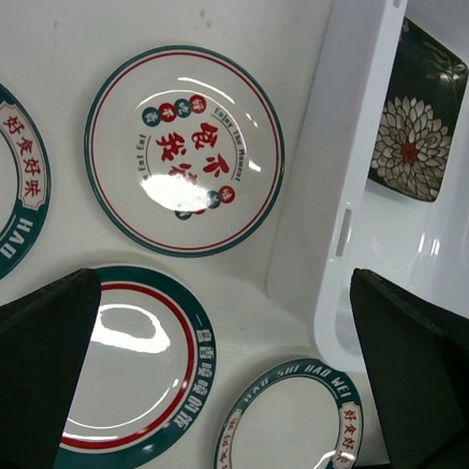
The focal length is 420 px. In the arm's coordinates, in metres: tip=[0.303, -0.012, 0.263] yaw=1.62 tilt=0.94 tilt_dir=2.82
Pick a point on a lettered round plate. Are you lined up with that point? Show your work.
Lettered round plate: at (186, 156)
Going straight down, the gripper lands at: (106, 240)
Error right in the picture ≈ 0.075 m
Error up in the picture ≈ 0.080 m
Picture right, in the arm's axes = (cos(yaw), sin(yaw)) = (cos(1.62), sin(1.62)) = (-0.049, 0.999)
Picture up, in the arm's axes = (-sin(yaw), cos(yaw)) = (-0.999, -0.049)
Move = error right × picture right + error up × picture up = 0.075 × (-0.049, 0.999) + 0.080 × (-0.999, -0.049) = (-0.084, 0.071) m
New position = tip + move = (0.303, -0.012) + (-0.084, 0.071) = (0.219, 0.059) m
Distance to move = √((-0.084)² + 0.071²) = 0.110 m
Lined up (within 0.02 m)? 0.110 ≥ 0.02, so no
